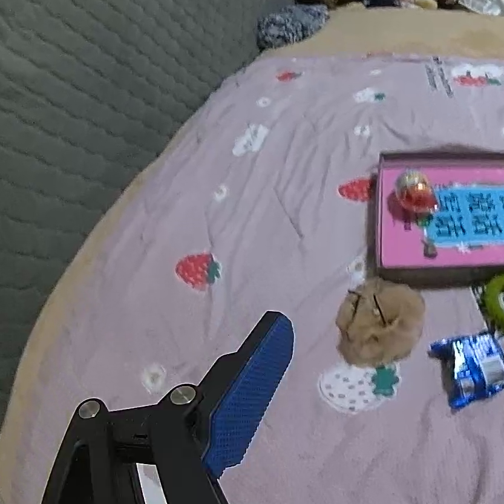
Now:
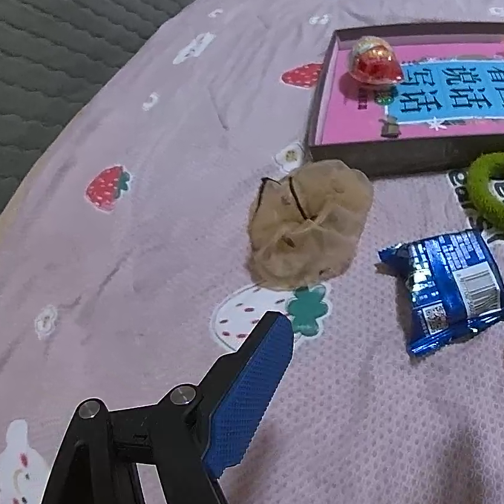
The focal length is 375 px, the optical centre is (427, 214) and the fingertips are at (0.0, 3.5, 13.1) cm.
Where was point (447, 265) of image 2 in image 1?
[475, 356]
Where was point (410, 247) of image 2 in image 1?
[452, 343]
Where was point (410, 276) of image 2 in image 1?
[452, 361]
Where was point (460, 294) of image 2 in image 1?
[482, 373]
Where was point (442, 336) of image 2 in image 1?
[470, 396]
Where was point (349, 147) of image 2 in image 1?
[406, 268]
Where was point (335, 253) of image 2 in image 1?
[402, 345]
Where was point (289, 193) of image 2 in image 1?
[375, 307]
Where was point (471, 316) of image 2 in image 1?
[487, 385]
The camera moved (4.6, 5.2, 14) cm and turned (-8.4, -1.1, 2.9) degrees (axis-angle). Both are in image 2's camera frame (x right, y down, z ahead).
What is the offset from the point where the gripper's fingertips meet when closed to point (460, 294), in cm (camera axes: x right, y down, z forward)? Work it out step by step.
Same point in image 1: (482, 373)
Lens distortion: too large to triangulate
Depth ≈ 20.2 cm
Right of the camera = (x − centre x) × depth / focal length = (460 − 427) × 20.2 / 375 = 1.8 cm
Down from the camera = (y − centre y) × depth / focal length = (294 − 214) × 20.2 / 375 = 4.3 cm
Offset = (right, down, depth) − fingertips = (1.8, 4.3, 20.2) − (0.0, 3.5, 13.1) = (1.8, 0.8, 7.1) cm
Is that point where the fingertips would close? no
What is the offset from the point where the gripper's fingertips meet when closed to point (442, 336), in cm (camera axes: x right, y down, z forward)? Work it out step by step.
Same point in image 1: (470, 396)
Lens distortion: too large to triangulate
Depth ≈ 20.1 cm
Right of the camera ≈ 0.8 cm
Down from the camera ≈ 6.8 cm
Offset = (right, down, depth) − fingertips = (0.8, 6.8, 20.1) − (0.0, 3.5, 13.1) = (0.8, 3.3, 7.0) cm
Is that point where the fingertips would close? no
